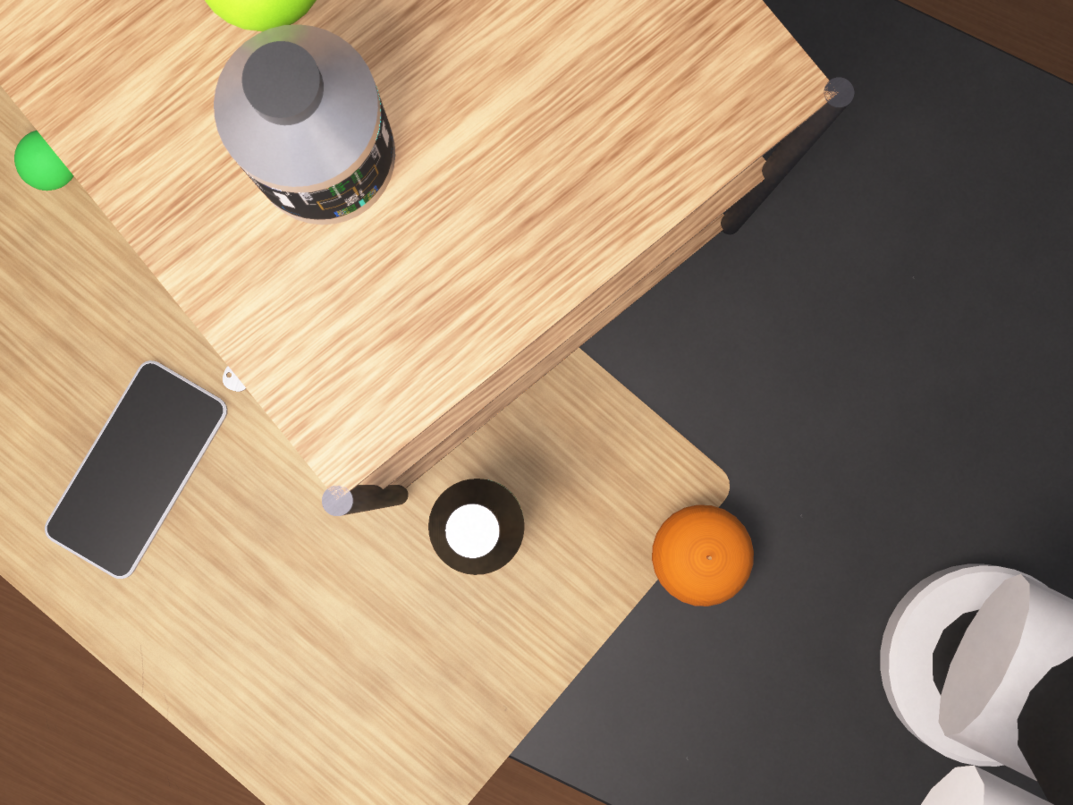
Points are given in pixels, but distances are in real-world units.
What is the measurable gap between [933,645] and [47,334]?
0.66 metres

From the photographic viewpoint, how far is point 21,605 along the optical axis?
71.97 inches

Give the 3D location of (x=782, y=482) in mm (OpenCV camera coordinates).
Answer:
(176, 57, 1144)

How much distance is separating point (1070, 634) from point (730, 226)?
372mm

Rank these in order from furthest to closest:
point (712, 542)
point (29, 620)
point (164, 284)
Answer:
point (29, 620) > point (712, 542) > point (164, 284)

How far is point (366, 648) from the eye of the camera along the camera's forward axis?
3.715 feet

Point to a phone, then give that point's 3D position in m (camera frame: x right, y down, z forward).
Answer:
[136, 470], at (-0.281, 0.047, 1.128)

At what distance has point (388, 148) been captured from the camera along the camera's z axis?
72.0cm

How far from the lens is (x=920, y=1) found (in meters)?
1.88

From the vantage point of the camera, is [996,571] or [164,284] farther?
[996,571]

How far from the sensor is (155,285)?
1143mm

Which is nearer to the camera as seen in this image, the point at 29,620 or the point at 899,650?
the point at 899,650

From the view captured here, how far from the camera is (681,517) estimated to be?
1092 millimetres

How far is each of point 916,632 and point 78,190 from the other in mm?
666

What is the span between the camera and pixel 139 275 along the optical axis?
1143 mm

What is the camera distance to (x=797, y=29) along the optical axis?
1.16m

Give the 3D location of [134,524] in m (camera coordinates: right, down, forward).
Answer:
(-0.282, 0.086, 1.126)

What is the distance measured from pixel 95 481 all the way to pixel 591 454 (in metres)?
0.35
